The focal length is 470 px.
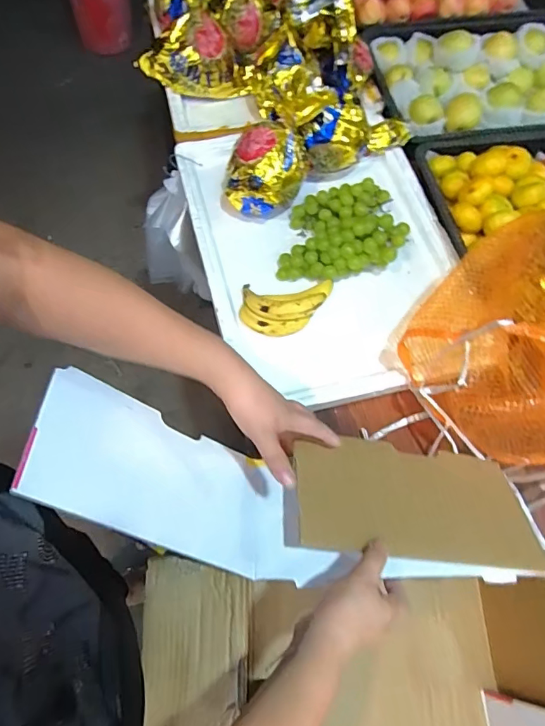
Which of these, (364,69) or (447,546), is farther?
(364,69)

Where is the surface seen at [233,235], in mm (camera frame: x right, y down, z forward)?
(-78, -252, 931)

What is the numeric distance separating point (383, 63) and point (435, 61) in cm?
11.3

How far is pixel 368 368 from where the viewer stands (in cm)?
78.8

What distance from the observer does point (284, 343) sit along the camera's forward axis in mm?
798

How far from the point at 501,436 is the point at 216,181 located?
701 millimetres

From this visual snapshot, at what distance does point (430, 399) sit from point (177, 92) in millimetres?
844

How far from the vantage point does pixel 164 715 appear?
1.509 feet

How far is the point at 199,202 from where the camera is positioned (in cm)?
92.6

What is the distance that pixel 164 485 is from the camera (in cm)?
51.9

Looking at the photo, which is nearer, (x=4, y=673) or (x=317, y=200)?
(x=4, y=673)

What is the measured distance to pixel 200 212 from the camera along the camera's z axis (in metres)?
0.899

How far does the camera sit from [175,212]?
104.4 cm

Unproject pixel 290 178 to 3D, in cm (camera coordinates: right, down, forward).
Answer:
(3.1, -32.8, 84.1)

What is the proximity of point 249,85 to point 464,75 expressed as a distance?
48.1cm

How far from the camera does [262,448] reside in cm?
48.0

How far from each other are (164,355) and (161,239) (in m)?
0.774

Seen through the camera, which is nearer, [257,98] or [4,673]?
[4,673]

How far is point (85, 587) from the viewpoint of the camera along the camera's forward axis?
1.184ft

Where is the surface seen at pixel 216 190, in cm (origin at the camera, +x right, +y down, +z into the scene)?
(-11.6, -35.0, 94.9)

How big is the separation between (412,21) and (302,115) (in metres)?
0.632

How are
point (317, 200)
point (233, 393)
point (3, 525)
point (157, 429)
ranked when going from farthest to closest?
1. point (317, 200)
2. point (157, 429)
3. point (233, 393)
4. point (3, 525)

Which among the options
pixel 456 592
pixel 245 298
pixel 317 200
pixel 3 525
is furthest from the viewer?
pixel 317 200
